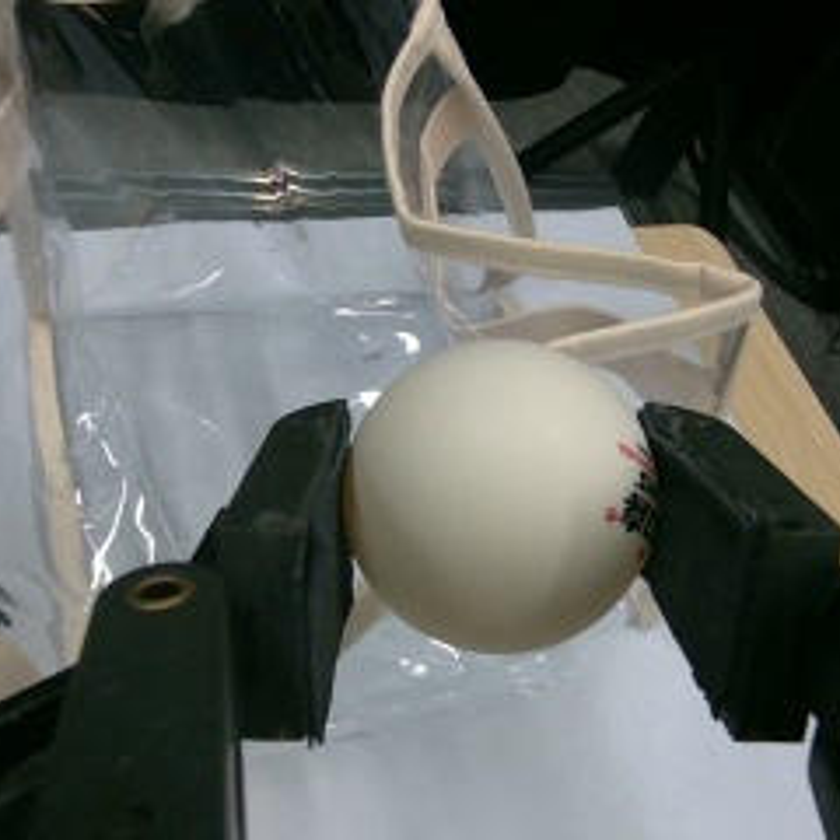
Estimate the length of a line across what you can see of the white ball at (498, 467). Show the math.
Physical span ≈ 3.8 cm
Edges: (498, 341), (498, 652)
Apparent span = 652 − 341 = 311 px
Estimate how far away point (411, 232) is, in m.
0.22
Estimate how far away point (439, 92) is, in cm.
27.2
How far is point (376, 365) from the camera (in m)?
0.39
